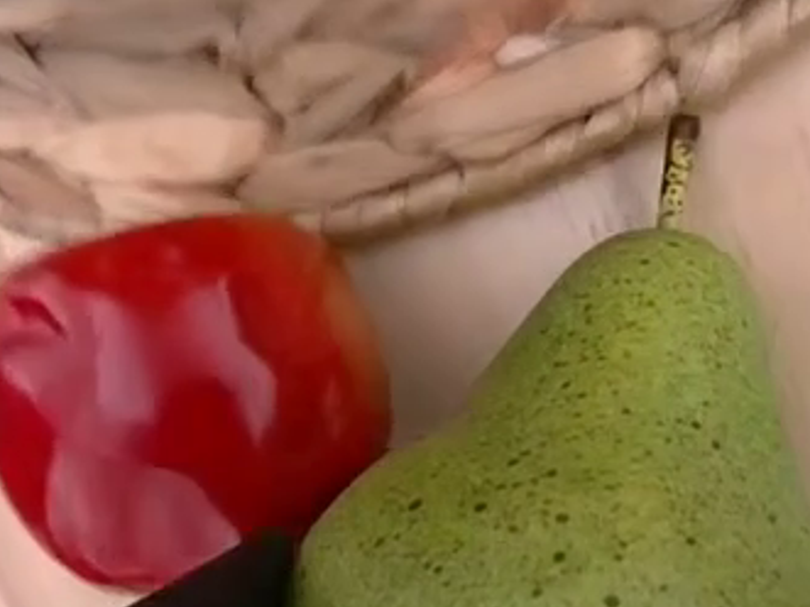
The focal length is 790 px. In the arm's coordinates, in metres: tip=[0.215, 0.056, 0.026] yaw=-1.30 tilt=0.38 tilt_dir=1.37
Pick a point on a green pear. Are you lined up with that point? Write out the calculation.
Green pear: pixel (593, 593)
Spot straight below the gripper: (578, 555)
Gap right in the image ≈ 0.010 m
Gap up in the image ≈ 0.009 m, ignoring height (the point only appears below the landing spot because of the viewpoint)
Image right, in the arm's axes = (cos(yaw), sin(yaw)) = (cos(-1.30), sin(-1.30)) = (0.267, -0.964)
Image up, in the arm's axes = (-sin(yaw), cos(yaw)) = (0.964, 0.267)
Move = gap right × image right + gap up × image up = 0.010 × (0.267, -0.964) + 0.009 × (0.964, 0.267) = (0.011, -0.007) m
Goal = tip + move = (0.215, 0.056) + (0.011, -0.007) = (0.226, 0.049) m
Distance to move = √(0.011² + (-0.007)²) = 0.013 m
Lined up (within 0.02 m)? 0.013 < 0.02, so yes
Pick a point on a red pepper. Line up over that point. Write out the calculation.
Red pepper: pixel (170, 395)
Spot straight below the gripper: (578, 555)
Gap right in the image ≈ -0.056 m
Gap up in the image ≈ 0.021 m
Image right, in the arm's axes = (cos(yaw), sin(yaw)) = (cos(-1.30), sin(-1.30)) = (0.267, -0.964)
Image up, in the arm's axes = (-sin(yaw), cos(yaw)) = (0.964, 0.267)
Move = gap right × image right + gap up × image up = -0.056 × (0.267, -0.964) + 0.021 × (0.964, 0.267) = (0.005, 0.060) m
Goal = tip + move = (0.215, 0.056) + (0.005, 0.060) = (0.220, 0.116) m
Distance to move = √(0.005² + 0.060²) = 0.060 m
Lined up to begin with (within 0.02 m)? 0.060 ≥ 0.02, so no
